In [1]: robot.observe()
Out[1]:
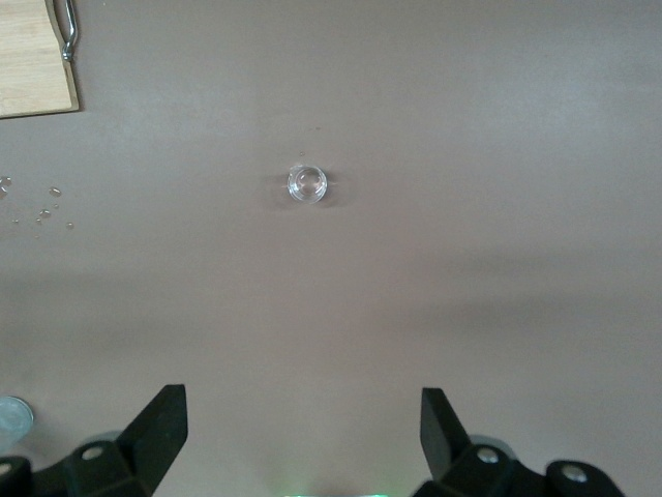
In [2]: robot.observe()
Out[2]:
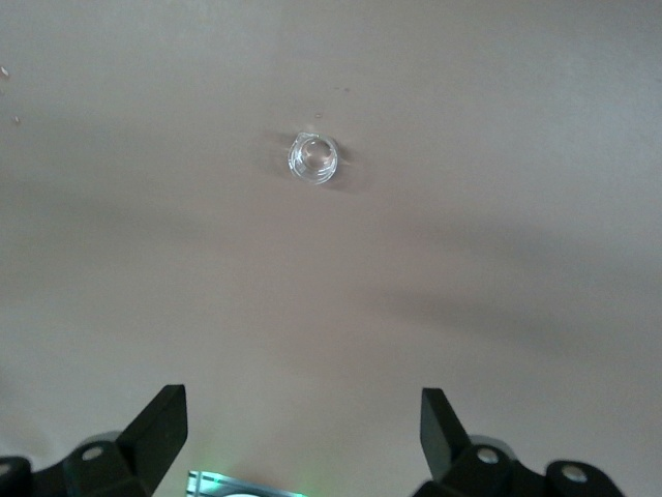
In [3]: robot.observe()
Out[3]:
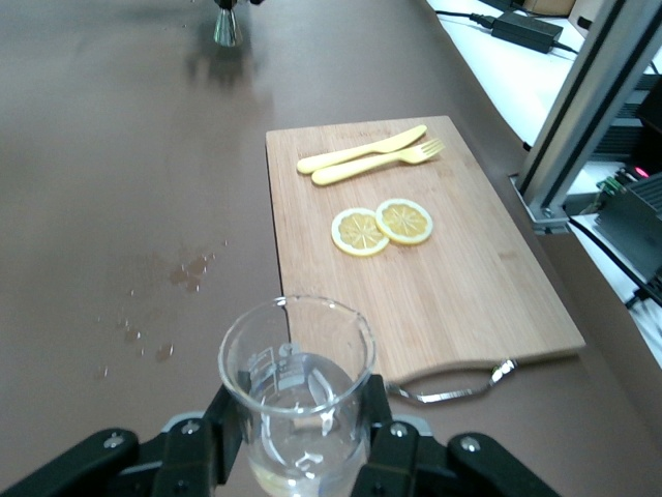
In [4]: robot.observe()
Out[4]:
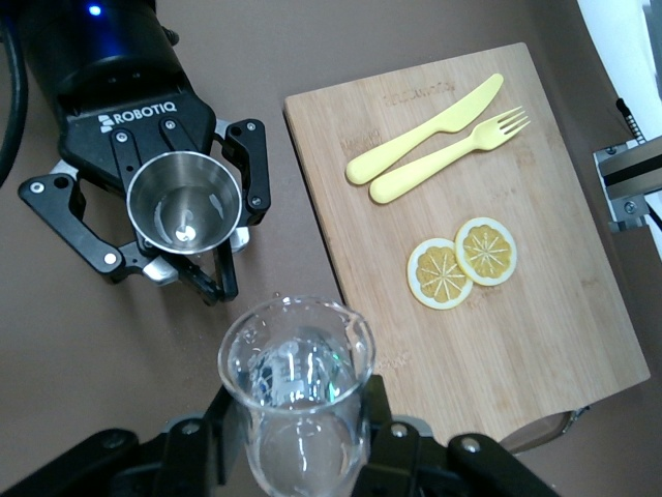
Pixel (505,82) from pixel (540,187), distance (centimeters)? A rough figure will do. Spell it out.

ten centimetres

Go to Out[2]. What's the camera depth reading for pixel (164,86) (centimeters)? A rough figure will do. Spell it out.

forty-three centimetres

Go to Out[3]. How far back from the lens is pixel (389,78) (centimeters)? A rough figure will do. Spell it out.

sixty centimetres

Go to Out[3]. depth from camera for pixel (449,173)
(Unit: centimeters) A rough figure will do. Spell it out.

forty-five centimetres

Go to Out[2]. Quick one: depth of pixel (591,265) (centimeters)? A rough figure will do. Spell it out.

forty-six centimetres

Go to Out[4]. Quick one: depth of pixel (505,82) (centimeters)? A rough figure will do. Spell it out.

thirty-six centimetres

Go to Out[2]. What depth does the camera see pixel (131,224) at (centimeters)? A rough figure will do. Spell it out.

forty-nine centimetres

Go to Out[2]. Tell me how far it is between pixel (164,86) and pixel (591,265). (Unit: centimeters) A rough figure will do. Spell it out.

fifty-two centimetres

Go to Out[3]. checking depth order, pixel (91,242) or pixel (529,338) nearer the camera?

pixel (529,338)

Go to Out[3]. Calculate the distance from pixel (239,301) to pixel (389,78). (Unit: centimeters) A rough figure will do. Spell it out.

forty-three centimetres

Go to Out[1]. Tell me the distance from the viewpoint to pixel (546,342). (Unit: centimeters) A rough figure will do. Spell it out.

sixty centimetres

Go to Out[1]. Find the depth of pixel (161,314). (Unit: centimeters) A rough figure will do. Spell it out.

sixty centimetres

